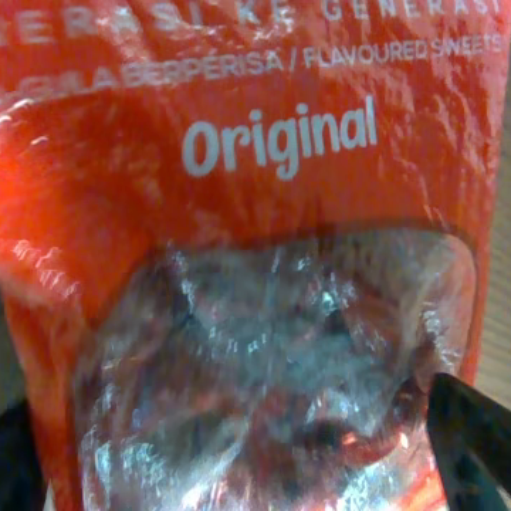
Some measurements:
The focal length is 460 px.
The up/down offset of the packet near (210, 163) from the tool axis, in the gripper's own frame, is 0.056 meters up.
The side-to-side move that centers the gripper on the packet near (210, 163) is 0.002 meters to the left.
